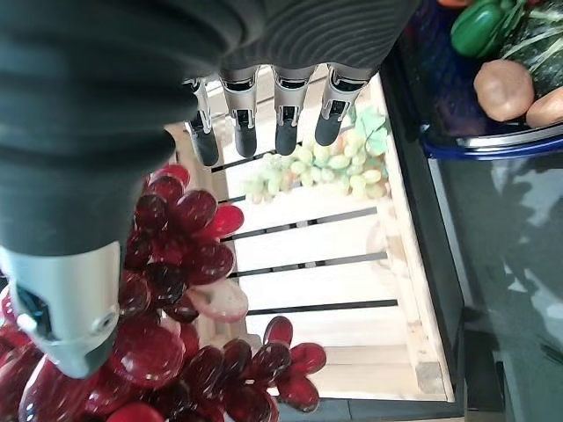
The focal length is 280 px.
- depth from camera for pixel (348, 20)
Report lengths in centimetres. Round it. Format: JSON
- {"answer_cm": 7}
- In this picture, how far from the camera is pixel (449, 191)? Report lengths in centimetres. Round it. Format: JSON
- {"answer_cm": 66}
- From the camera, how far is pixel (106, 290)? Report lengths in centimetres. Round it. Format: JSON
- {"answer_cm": 6}
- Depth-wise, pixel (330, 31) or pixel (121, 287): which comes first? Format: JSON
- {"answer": "pixel (330, 31)"}
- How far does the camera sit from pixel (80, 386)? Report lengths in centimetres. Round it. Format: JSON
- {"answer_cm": 9}
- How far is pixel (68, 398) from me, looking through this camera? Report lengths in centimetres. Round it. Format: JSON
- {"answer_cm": 8}
